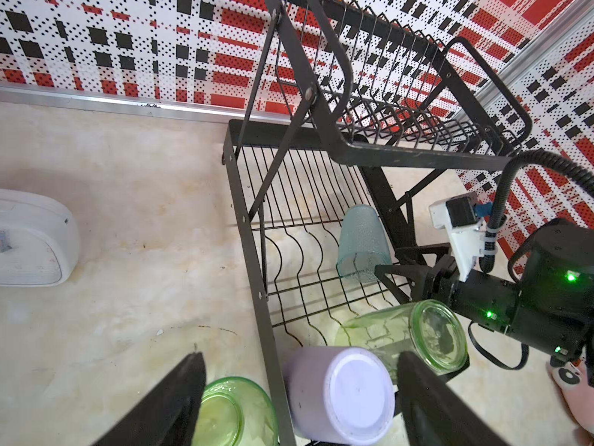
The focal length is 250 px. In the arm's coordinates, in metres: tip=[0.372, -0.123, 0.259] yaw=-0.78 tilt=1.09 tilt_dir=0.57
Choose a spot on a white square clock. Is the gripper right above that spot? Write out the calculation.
White square clock: at (6, 235)
Going straight down, the gripper lands at: (226, 387)
Offset right in the image: about -0.195 m
Offset up in the image: about 0.102 m
Image right, in the arm's axes = (cos(yaw), sin(yaw)) = (cos(-0.78), sin(-0.78)) = (0.711, -0.703)
Image up, in the arm's axes = (-sin(yaw), cos(yaw)) = (0.703, 0.711)
Move = offset right * image right + offset up * image up = -0.195 * (0.711, -0.703) + 0.102 * (0.703, 0.711) = (-0.067, 0.210) m
Goal = tip + move = (0.372, -0.123) + (-0.067, 0.210) = (0.305, 0.087) m
Distance to move = sqrt((-0.067)^2 + 0.210^2) = 0.220 m
Lined up (within 0.02 m)? 0.220 >= 0.02, so no
